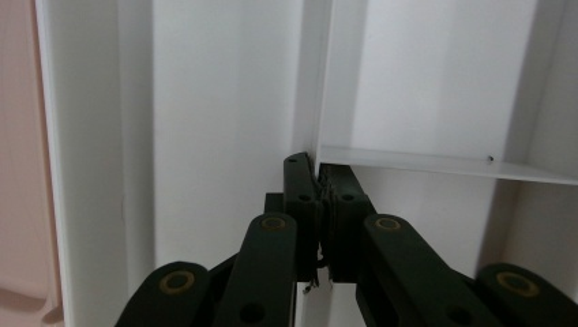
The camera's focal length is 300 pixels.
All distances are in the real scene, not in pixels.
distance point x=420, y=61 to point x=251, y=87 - 88mm
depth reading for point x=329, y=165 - 116mm
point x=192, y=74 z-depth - 154mm
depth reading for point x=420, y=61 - 150mm
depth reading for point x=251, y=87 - 154mm
